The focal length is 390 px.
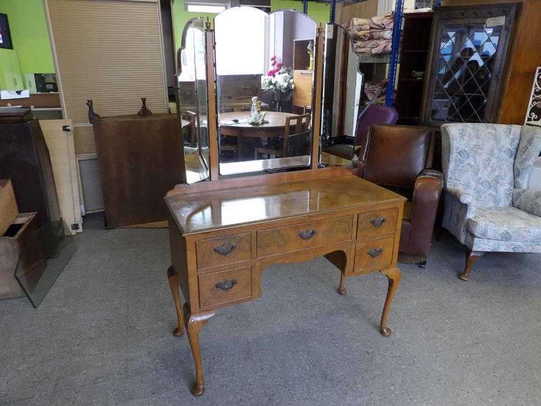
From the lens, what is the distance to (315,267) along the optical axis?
2.87 metres

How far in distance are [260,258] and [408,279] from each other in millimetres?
1495

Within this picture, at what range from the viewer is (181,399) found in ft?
5.66

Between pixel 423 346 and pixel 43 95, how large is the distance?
3843 mm

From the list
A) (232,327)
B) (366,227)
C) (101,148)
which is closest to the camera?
(366,227)

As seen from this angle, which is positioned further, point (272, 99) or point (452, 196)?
point (452, 196)

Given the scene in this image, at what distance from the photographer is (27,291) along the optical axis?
2.35 m

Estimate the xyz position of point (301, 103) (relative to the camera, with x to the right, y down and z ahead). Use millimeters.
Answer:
(173, -562, 2172)

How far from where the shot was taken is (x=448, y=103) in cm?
361

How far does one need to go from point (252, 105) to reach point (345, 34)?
860mm

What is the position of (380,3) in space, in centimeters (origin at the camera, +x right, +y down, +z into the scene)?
(134, -244, 470)

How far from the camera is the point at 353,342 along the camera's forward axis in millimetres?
2098

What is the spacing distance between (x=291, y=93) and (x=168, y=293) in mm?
1483

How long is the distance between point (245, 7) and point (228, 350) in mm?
1768

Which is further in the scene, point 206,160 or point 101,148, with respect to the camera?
point 101,148

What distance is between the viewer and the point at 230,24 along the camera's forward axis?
190cm

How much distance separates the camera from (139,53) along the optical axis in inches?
133

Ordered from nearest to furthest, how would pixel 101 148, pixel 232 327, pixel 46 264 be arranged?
pixel 232 327
pixel 46 264
pixel 101 148

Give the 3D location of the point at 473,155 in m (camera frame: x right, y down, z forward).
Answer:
(1.58, -0.36, 2.99)

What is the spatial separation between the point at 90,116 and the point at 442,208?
9.69 feet

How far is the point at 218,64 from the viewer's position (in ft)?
6.22

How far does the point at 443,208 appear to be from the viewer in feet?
10.1

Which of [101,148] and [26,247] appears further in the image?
[101,148]
